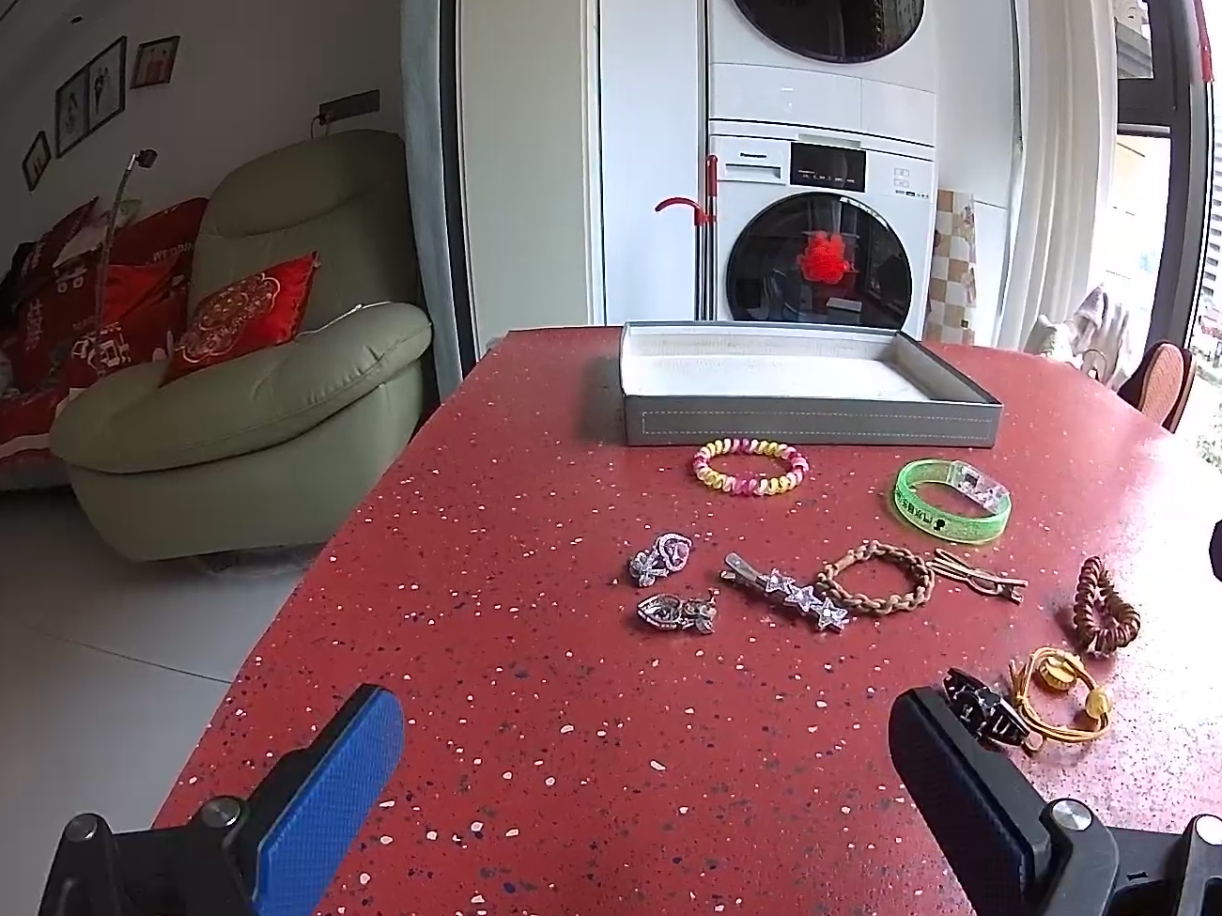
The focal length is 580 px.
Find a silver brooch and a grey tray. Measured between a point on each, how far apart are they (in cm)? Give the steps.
Silver brooch: pixel (671, 551), depth ≈ 27.7 cm
Grey tray: pixel (718, 373), depth ≈ 51.8 cm
Difference in the image plane ≈ 16.1 cm
Depth difference = 51.8 − 27.7 = 24.1 cm
Total distance = √(difference in the image plane² + depth difference²) = √(16.1² + 24.1²) = 29.0 cm
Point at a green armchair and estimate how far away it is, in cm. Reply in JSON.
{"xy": [258, 450], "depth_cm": 94.3}
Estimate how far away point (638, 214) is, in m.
1.321
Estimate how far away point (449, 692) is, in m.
0.218
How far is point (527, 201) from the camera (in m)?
1.032
